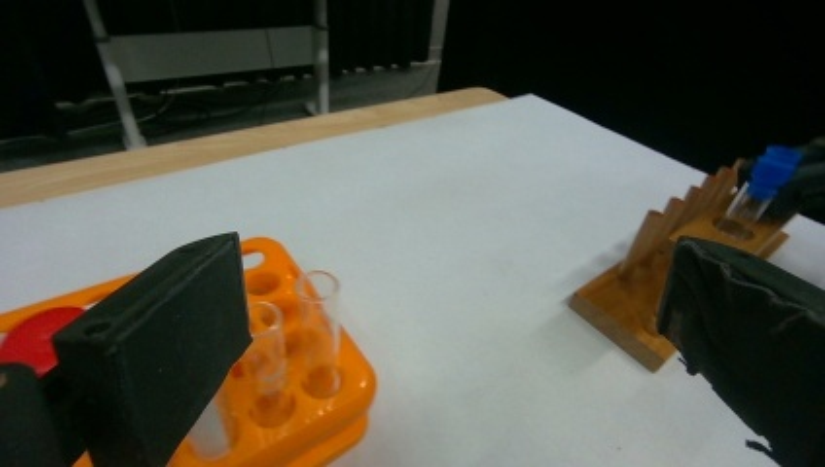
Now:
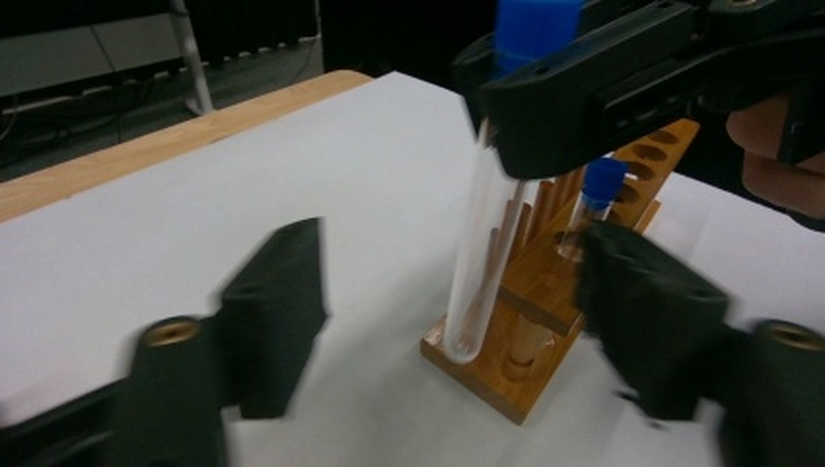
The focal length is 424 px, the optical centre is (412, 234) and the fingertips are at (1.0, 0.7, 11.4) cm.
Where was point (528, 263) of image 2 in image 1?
[692, 232]
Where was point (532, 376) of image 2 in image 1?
[669, 335]
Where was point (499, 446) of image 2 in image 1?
[632, 387]
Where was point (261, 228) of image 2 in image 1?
[436, 194]
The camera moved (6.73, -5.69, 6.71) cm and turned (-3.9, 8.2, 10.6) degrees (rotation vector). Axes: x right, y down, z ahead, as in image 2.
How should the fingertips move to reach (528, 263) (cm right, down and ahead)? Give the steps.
Same point in image 1: (692, 232)
Lens distortion: small
Without the rotation = (692, 232) rotated by (3.9, -8.2, -10.6) degrees = (606, 162)
Parallax in y = 162 - 263 = -101 px
Pixels from centre = 162 - 234 = -72 px
Depth = (focal length * move down - pixels from centre * move ahead) / parallax = (424 * (-5.69) - (-72) * 6.71) / (-101) = (-2412.56 - (-483.12)) / (-101) = -1929.44 / (-101) = 19.1 cm
Right of the camera = (x - centre x) * depth / focal length = (528 - 412) * 19.1 / 424 = 5.2 cm
Down from the camera = (y - centre y) * depth / focal length = (263 - 234) * 19.1 / 424 = 1.3 cm
From the fingertips = (right, down, depth) - fingertips = (5.2, 1.3, 19.1) - (1.0, 0.7, 11.4) = (4.2, 0.6, 7.7) cm
Between the fingers? no
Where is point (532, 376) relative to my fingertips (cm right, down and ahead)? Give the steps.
Same point in image 1: (669, 335)
Lens distortion: small
Without the rotation = (669, 335) rotated by (3.9, -8.2, -10.6) degrees = (601, 259)
Parallax in y = 259 - 376 = -117 px
Pixels from centre = 259 - 234 = 25 px
Depth = (focal length * move down - pixels from centre * move ahead) / parallax = (424 * (-5.69) - 25 * 6.71) / (-117) = (-2412.56 - 167.75) / (-117) = -2580.31 / (-117) = 22.1 cm
Right of the camera = (x - centre x) * depth / focal length = (532 - 412) * 22.1 / 424 = 6.3 cm
Down from the camera = (y - centre y) * depth / focal length = (376 - 234) * 22.1 / 424 = 7.4 cm
From the fingertips = (right, down, depth) - fingertips = (6.3, 7.4, 22.1) - (1.0, 0.7, 11.4) = (5.3, 6.7, 10.7) cm
Between the fingers? no
